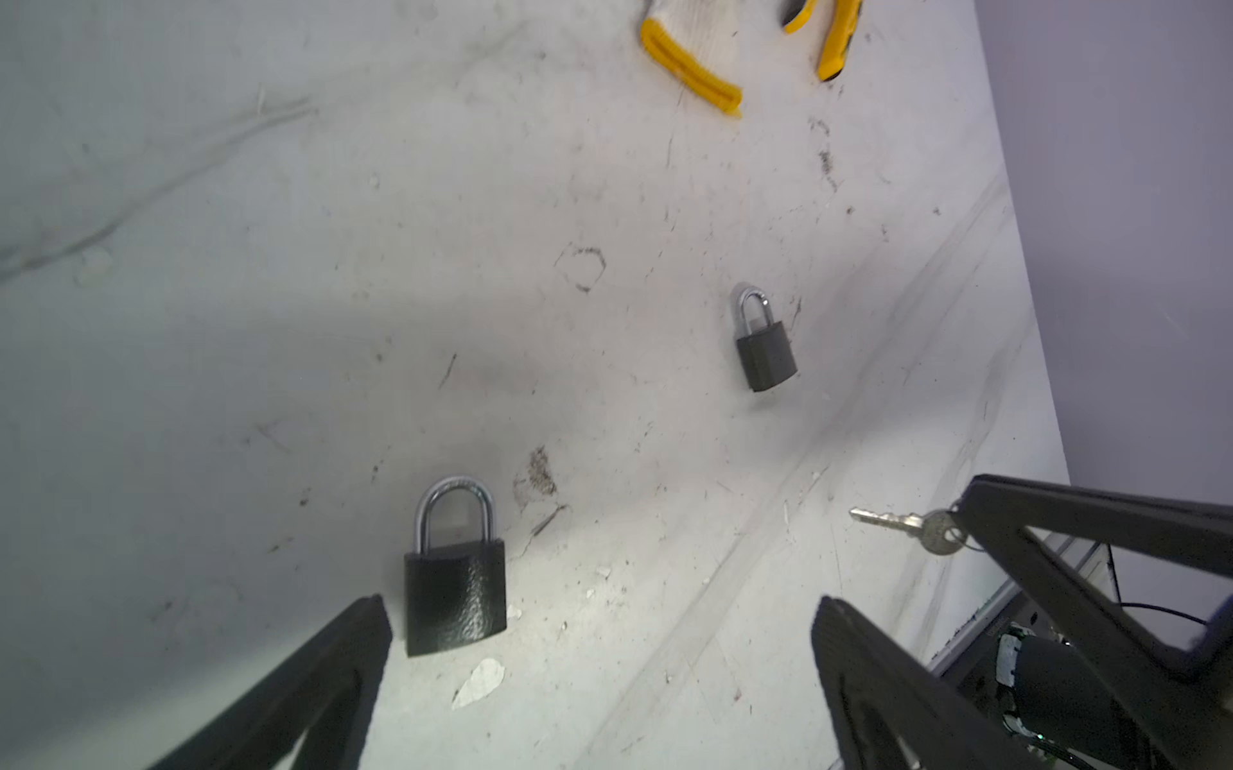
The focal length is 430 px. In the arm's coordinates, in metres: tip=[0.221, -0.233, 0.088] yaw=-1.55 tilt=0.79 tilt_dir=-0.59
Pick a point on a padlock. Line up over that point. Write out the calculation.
Padlock: at (456, 575)
Going straight down, the gripper lands at: (505, 564)
Gap right in the image ~ -0.016 m
Gap up in the image ~ -0.001 m
Image right, in the arm's axes = (cos(yaw), sin(yaw)) = (cos(-1.55), sin(-1.55)) = (0.021, -1.000)
Image up, in the arm's axes = (-sin(yaw), cos(yaw)) = (1.000, 0.021)
Move = gap right * image right + gap up * image up = -0.016 * (0.021, -1.000) + (-0.001) * (1.000, 0.021) = (-0.001, 0.016) m
Goal = tip + move = (0.221, -0.233) + (-0.001, 0.016) = (0.220, -0.217) m
Distance to move = sqrt((-0.001)**2 + 0.016**2) = 0.016 m
Already lined up (within 0.02 m)? 0.016 < 0.02, so yes
